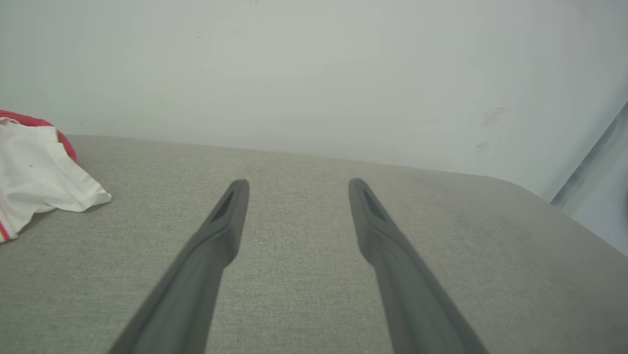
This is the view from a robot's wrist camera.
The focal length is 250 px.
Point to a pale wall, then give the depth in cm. (309, 68), 58.8 cm
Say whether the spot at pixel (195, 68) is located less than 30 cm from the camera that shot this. No
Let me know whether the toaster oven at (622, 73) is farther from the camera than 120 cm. Not found
